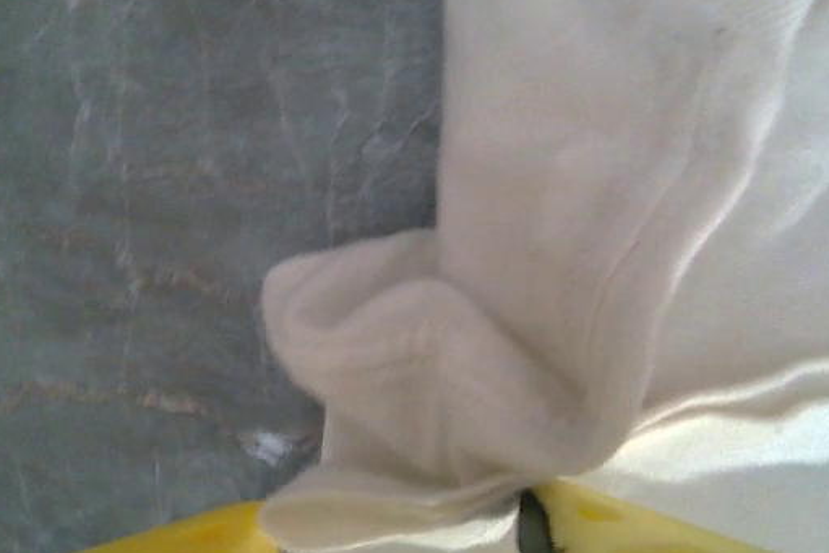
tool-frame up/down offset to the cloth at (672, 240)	up: 34 mm
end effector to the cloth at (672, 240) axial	25 mm
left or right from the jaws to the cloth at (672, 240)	right
